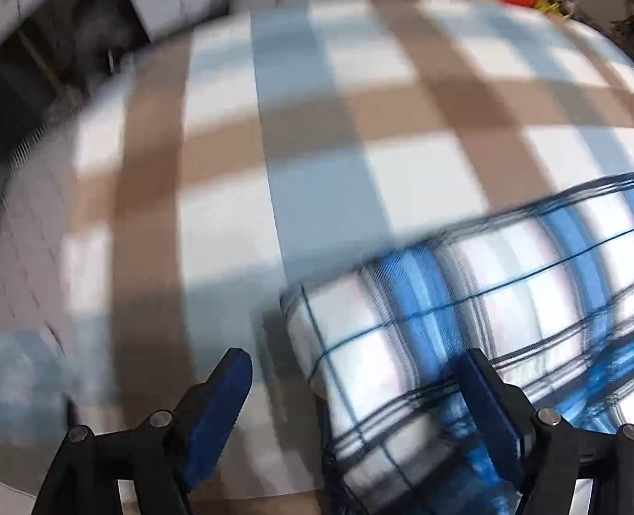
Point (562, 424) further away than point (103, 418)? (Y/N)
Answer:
N.
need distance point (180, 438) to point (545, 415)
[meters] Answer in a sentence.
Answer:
The real-world distance between point (180, 438) and point (545, 415) is approximately 0.099 m.
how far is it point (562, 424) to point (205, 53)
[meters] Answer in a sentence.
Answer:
The direct distance between point (562, 424) and point (205, 53) works out to 0.393 m.
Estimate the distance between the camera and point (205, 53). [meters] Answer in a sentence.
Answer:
The distance between the camera and point (205, 53) comes out to 0.280 m.
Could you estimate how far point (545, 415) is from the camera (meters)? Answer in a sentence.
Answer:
The estimated depth of point (545, 415) from the camera is 0.065 m.
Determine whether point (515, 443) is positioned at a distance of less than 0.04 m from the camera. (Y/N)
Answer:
N.
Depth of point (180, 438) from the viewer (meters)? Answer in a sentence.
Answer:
The range from the camera to point (180, 438) is 0.068 m.
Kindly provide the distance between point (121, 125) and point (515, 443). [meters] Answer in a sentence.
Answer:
The real-world distance between point (121, 125) and point (515, 443) is approximately 0.359 m.
